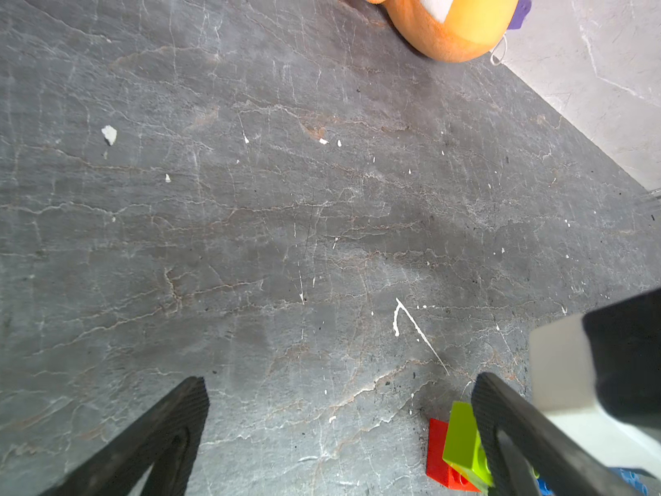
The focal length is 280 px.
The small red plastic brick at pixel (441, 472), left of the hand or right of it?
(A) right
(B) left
A
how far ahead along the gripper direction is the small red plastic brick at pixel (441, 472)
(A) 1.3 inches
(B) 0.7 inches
A
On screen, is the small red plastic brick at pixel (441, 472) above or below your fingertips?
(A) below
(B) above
A
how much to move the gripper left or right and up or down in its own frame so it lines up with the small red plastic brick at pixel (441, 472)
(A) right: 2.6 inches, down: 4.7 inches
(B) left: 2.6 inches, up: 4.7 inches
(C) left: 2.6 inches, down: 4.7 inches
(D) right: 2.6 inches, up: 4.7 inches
A
